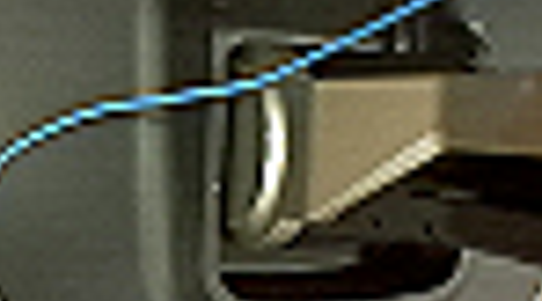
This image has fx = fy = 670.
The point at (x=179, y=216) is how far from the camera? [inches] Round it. 16 in.
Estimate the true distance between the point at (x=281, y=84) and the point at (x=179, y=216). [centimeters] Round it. 10 cm.
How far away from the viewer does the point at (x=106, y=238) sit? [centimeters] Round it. 39 cm.
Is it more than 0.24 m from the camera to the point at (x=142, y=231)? Yes.
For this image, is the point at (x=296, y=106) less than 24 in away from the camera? Yes.
